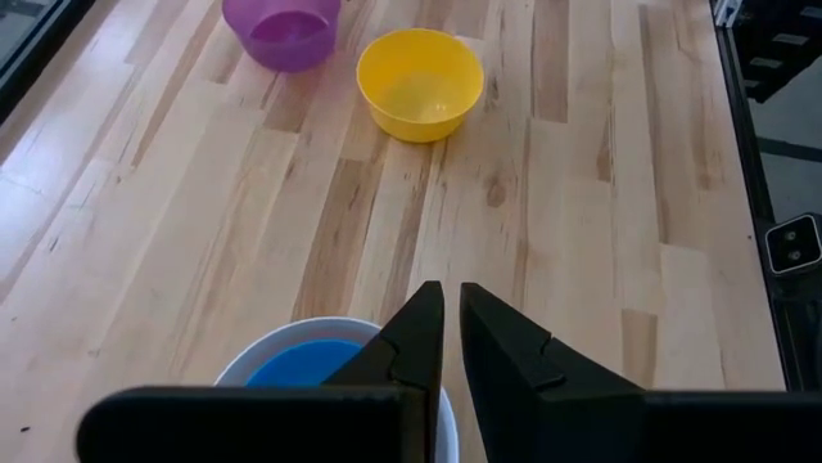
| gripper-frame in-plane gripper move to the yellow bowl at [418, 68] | Left: 0.8 cm, then up: 7.1 cm. |
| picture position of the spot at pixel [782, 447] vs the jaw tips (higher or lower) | Lower. |
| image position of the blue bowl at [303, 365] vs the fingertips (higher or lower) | Lower. |
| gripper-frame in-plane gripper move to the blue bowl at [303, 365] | Left: 8.5 cm, then down: 12.3 cm. |
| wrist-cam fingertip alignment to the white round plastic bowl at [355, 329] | Left: 5.1 cm, then down: 10.1 cm. |
